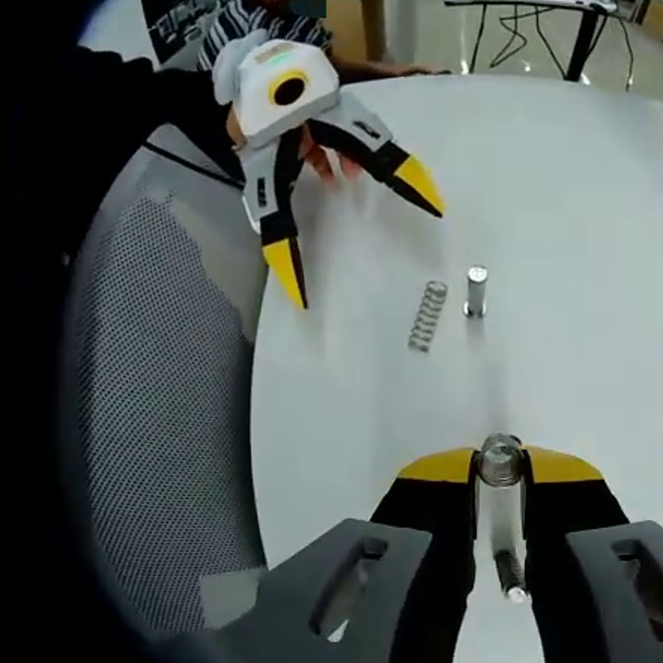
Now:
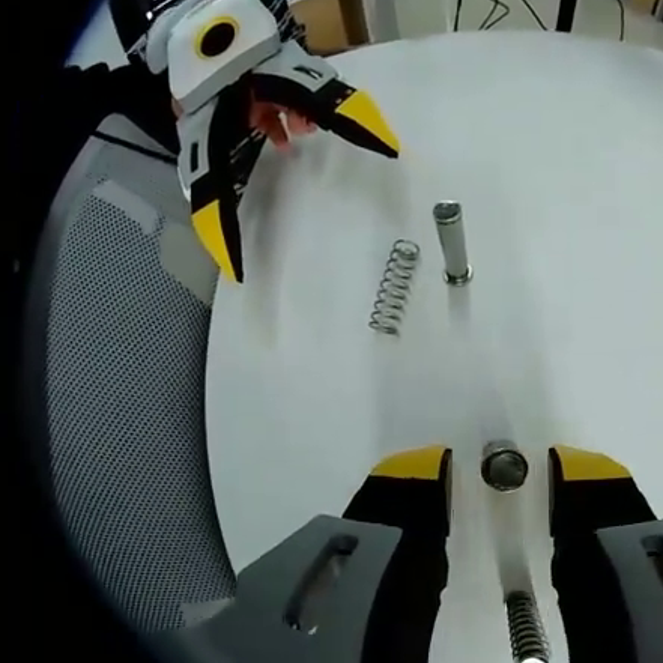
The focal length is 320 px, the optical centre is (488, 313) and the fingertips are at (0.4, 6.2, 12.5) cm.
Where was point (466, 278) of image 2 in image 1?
[482, 314]
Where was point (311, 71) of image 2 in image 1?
[369, 128]
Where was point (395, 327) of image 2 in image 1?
[426, 347]
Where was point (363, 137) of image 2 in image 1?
[413, 196]
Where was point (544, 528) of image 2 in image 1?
[519, 528]
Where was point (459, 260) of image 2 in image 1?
[478, 301]
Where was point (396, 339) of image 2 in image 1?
[427, 356]
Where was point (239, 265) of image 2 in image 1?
[304, 293]
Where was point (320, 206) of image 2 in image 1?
[363, 237]
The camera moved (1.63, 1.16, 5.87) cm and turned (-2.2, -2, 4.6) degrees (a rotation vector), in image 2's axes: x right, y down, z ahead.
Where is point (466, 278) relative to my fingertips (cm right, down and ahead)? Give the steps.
Same point in image 1: (482, 314)
Lens distortion: small
Without the rotation = (482, 314) rotated by (2.2, 2, -4.6) degrees = (493, 302)
Shift in x = 493 - 466 = 27 px
Pixels from centre = 493 - 488 = 5 px
Depth = (focal length × move right - pixels from centre × move ahead) / shift = (320 × 1.63 - 5 × 5.87) / 27 = (521.6 - 29.35) / 27 = 492.25 / 27 = 18.2 cm
Right of the camera = (x - centre x) × depth / focal length = (466 - 488) × 18.2 / 320 = -1.3 cm
Down from the camera = (y - centre y) × depth / focal length = (278 - 313) × 18.2 / 320 = -2.0 cm
Offset = (right, down, depth) - fingertips = (-1.3, -2.0, 18.2) - (0.4, 6.2, 12.5) = (-1.7, -8.2, 5.7) cm
Would closing now pinch that exact spot? no
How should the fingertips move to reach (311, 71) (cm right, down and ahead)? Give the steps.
Same point in image 1: (369, 128)
Lens distortion: too large to triangulate
Depth ≈ 13.2 cm
Right of the camera ≈ -11.0 cm
Down from the camera ≈ -15.0 cm
Offset = (right, down, depth) - fingertips = (-11.0, -15.0, 13.2) - (0.4, 6.2, 12.5) = (-11.4, -21.2, 0.7) cm
Would closing now pinch that exact spot? no
